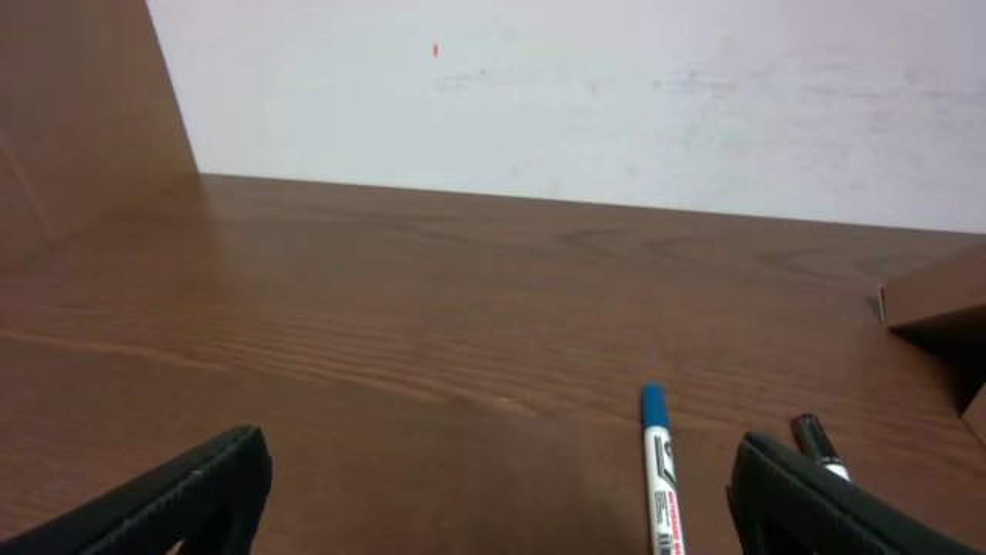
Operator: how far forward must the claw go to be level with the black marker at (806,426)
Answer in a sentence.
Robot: Ignoring sideways offset, the black marker at (806,426) is ahead of the fingertips along the gripper's axis by 16.3 centimetres.
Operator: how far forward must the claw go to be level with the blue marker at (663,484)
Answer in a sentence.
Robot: Ignoring sideways offset, the blue marker at (663,484) is ahead of the fingertips along the gripper's axis by 11.7 centimetres.
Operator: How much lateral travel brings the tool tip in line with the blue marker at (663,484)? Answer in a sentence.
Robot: The sideways correction needed to align the end effector with the blue marker at (663,484) is 8.8 centimetres right.
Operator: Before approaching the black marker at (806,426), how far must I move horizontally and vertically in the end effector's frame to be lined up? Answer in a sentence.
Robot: Aligning the claw with the black marker at (806,426) in gripper coordinates takes 19.0 centimetres right and 14.2 centimetres down.
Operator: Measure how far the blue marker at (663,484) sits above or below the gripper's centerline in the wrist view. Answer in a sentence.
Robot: In the wrist camera image, the vertical offset of the blue marker at (663,484) from the gripper's pointing line is 14.0 centimetres down.
